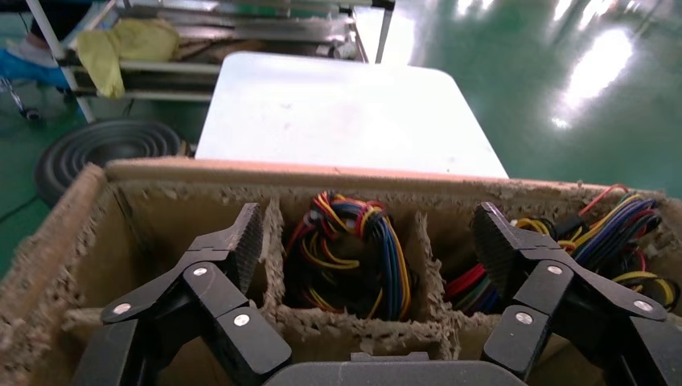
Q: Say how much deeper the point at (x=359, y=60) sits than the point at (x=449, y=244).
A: It's 120.2 centimetres farther away.
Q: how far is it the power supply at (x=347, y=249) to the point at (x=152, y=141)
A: Close to 82.9 centimetres.
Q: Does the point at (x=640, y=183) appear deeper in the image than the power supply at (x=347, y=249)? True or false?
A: True
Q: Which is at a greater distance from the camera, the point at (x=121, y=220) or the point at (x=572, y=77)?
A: I'd go with the point at (x=572, y=77).
